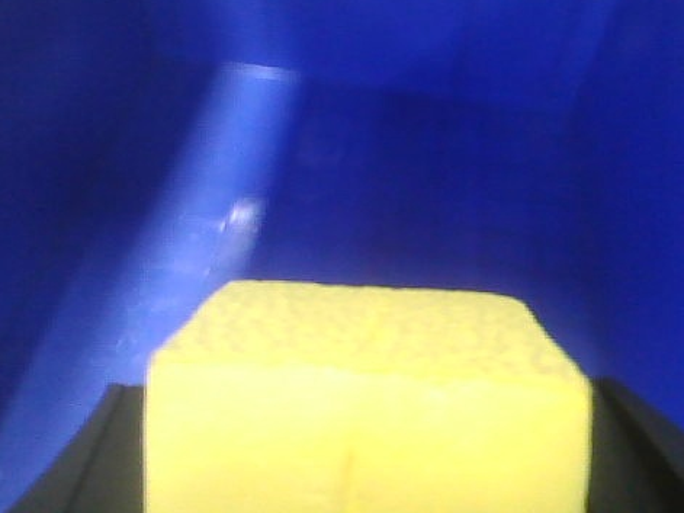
### How far from the camera would you say the surface at column 357, row 300 is? Use centimetres. No need to be exact. Return JSON.
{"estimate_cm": 11}

### Tell me the distance from the viewpoint to the surface at column 607, row 119. Use centimetres. No need to be exact. Return JSON.
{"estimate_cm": 43}

### Distance of the surface at column 221, row 314 from the lens? Use centimetres. No need to be exact. Return JSON.
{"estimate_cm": 10}

### I'm trying to tell which is farther from the camera, the surface at column 310, row 268 or the surface at column 342, row 358. Return JSON.
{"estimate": "surface at column 310, row 268"}

### What's the distance to the surface at column 275, row 225 from the camera position? Use centimetres. No need to be exact. Return JSON.
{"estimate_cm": 44}

### What is the distance between the surface at column 342, row 358 and the surface at column 244, row 119, measured point to point? Use centimetres. No need to be exact. Return JSON.
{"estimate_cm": 43}

